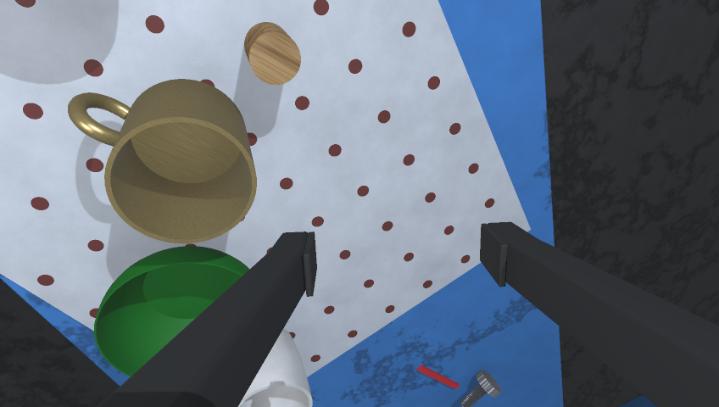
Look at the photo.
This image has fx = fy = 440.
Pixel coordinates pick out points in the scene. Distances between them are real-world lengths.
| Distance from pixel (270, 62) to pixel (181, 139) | 10.7 centimeters |
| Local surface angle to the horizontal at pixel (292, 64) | 0° |
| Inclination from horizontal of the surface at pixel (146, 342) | 57° |
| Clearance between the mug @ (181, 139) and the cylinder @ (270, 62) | 3.3 centimeters |
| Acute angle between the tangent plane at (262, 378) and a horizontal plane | 90° |
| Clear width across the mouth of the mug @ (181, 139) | 8.5 centimeters |
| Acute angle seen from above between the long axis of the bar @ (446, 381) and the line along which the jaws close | 47° |
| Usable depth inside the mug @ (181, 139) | 8.6 centimeters |
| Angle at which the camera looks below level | 55° |
